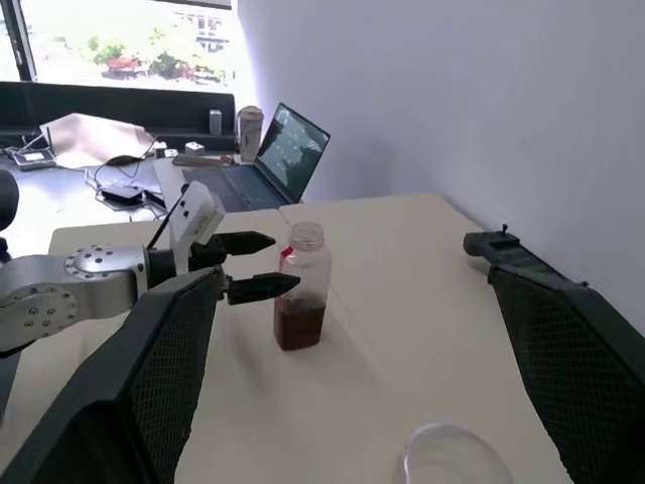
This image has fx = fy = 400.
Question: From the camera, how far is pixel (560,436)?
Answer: Around 75 millimetres.

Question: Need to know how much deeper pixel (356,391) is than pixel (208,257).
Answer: Around 69 millimetres.

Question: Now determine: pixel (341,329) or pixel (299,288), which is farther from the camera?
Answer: Pixel (341,329).

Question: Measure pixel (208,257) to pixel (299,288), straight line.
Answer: Around 115 millimetres.

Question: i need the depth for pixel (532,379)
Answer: Around 84 millimetres.

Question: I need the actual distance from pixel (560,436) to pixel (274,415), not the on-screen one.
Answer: Around 389 millimetres.

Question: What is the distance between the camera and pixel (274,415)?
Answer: Around 421 millimetres.

